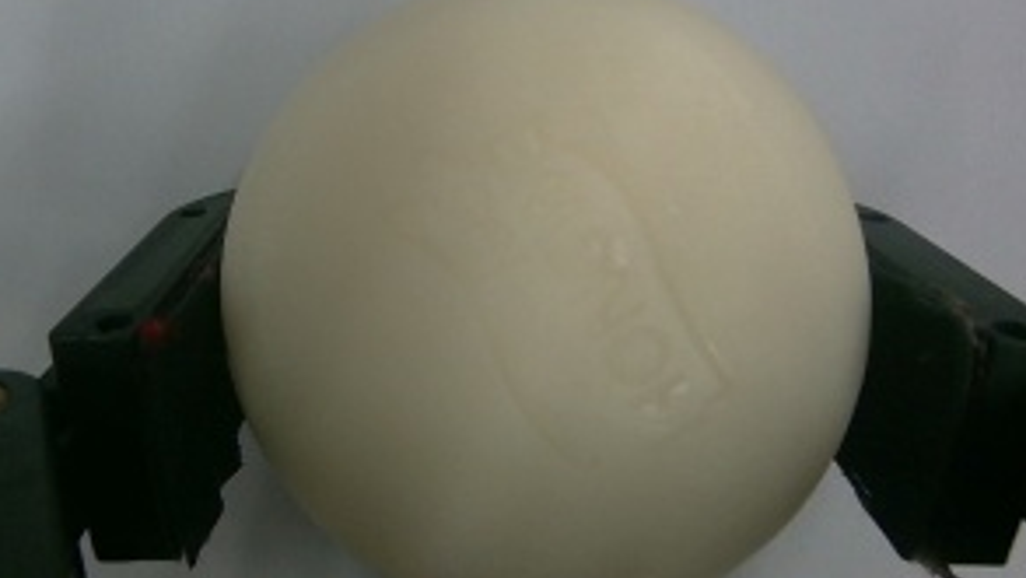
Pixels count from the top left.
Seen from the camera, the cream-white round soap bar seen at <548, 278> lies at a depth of 6.3 centimetres.
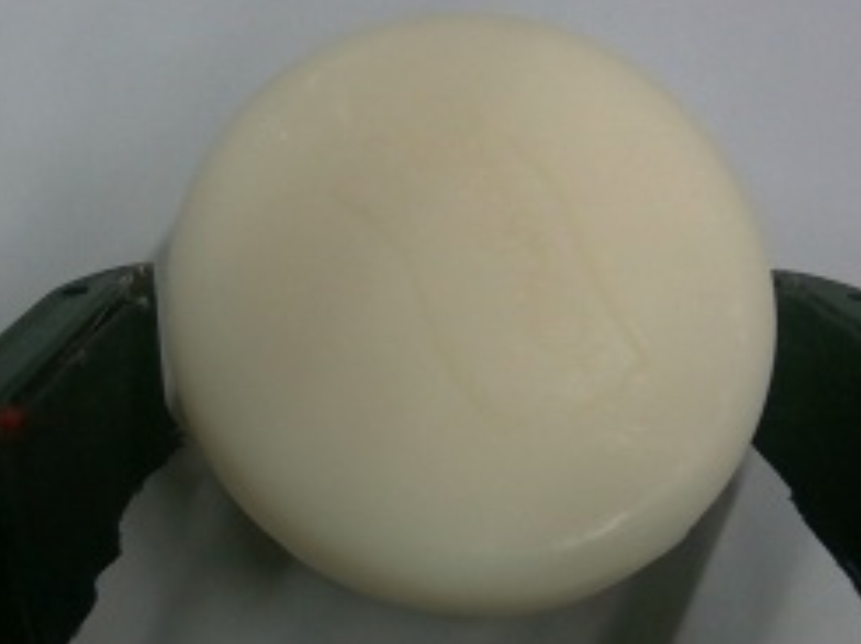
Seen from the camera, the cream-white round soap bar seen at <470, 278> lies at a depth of 7.6 centimetres.
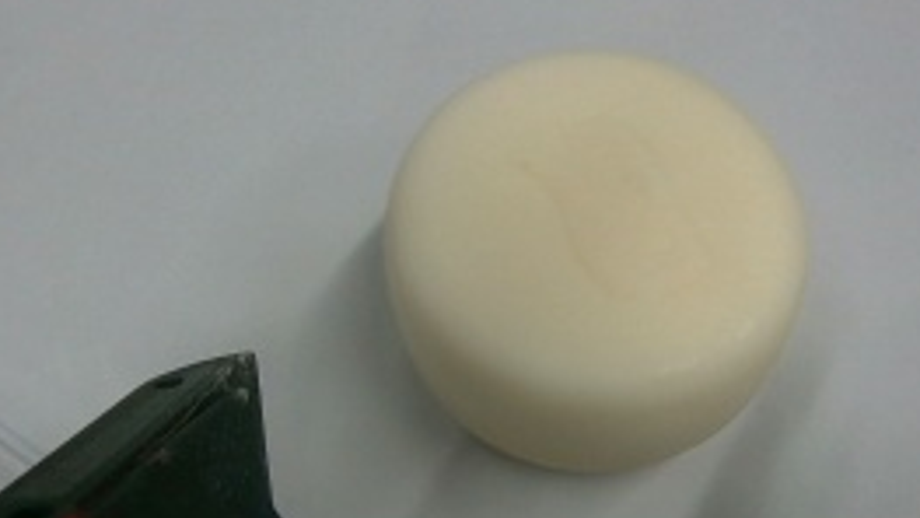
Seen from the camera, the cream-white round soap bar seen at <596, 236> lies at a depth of 10.9 centimetres.
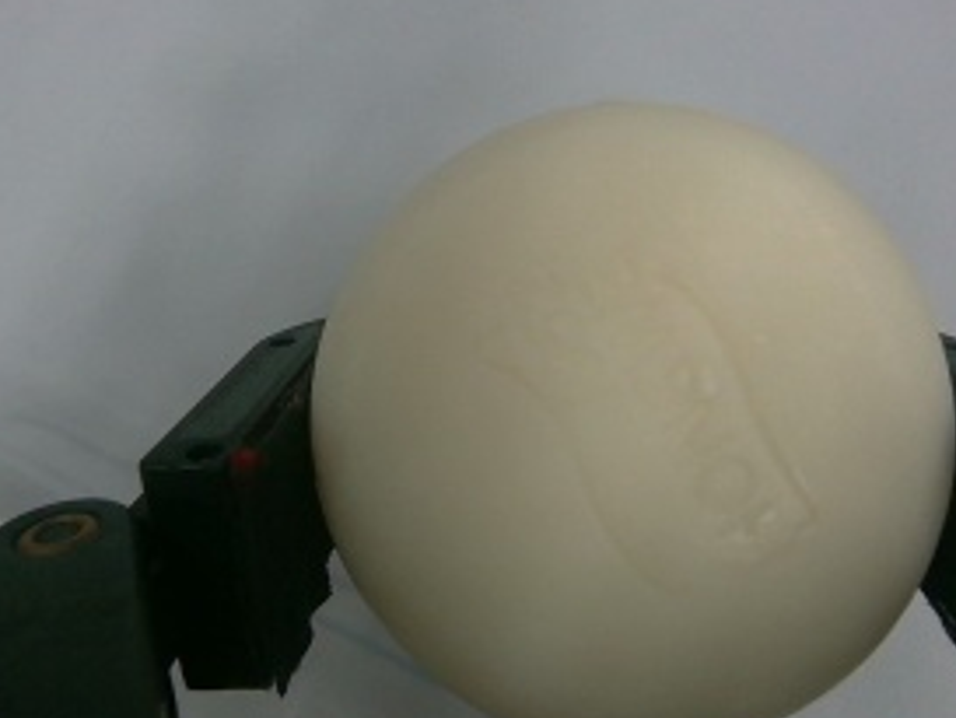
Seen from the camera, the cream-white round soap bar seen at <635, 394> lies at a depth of 6.8 centimetres.
